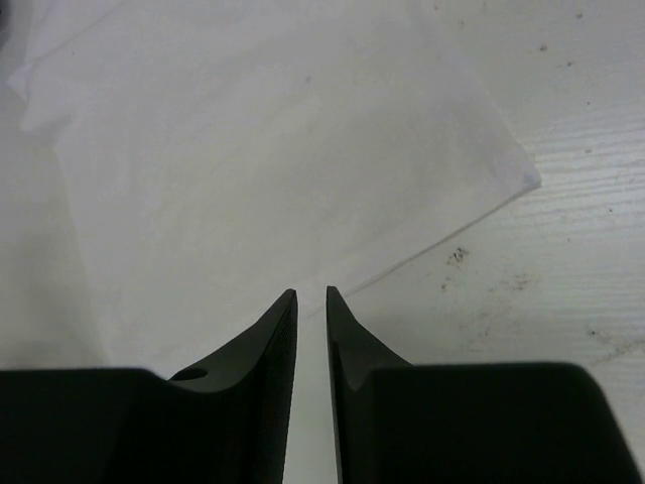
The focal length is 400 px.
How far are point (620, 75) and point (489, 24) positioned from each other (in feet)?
0.219

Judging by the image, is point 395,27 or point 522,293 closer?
point 522,293

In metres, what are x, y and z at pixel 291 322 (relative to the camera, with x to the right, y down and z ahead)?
(-0.010, 0.024, 0.123)

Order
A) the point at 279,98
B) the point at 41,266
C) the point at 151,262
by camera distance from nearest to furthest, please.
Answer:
the point at 279,98 → the point at 151,262 → the point at 41,266

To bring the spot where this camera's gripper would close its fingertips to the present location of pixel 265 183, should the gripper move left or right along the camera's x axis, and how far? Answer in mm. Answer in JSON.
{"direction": "left", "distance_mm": 34}

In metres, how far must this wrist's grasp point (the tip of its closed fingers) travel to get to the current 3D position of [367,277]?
0.085

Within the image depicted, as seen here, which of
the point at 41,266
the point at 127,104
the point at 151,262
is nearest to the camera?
the point at 151,262

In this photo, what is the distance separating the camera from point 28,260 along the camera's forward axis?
40.5 centimetres

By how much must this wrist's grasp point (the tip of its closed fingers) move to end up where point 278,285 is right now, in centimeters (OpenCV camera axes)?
(-2.4, 0.7, 10.8)

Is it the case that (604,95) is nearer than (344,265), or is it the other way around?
(604,95)

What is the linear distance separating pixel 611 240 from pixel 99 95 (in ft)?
1.336

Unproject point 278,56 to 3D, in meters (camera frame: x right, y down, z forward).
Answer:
(-0.031, -0.128, 0.267)

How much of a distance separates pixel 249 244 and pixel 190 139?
3.95 inches

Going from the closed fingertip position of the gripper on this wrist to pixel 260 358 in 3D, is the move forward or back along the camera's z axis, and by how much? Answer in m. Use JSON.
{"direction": "back", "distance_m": 0.064}

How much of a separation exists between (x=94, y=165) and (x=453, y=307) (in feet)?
1.095

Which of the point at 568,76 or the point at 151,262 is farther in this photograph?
the point at 151,262

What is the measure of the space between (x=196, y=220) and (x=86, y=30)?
0.245m

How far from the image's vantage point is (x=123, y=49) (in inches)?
13.69

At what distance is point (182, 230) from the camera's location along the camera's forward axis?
300 mm

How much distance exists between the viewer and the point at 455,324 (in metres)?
0.205

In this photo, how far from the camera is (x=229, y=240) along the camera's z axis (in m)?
0.278

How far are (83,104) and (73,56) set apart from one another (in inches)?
2.20

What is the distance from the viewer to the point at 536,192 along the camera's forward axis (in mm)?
190

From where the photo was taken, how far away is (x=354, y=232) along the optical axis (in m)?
0.234

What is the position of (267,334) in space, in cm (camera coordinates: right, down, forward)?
(-1.4, 2.2, 10.0)

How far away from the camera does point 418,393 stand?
3.2cm

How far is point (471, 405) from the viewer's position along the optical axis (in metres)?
0.032
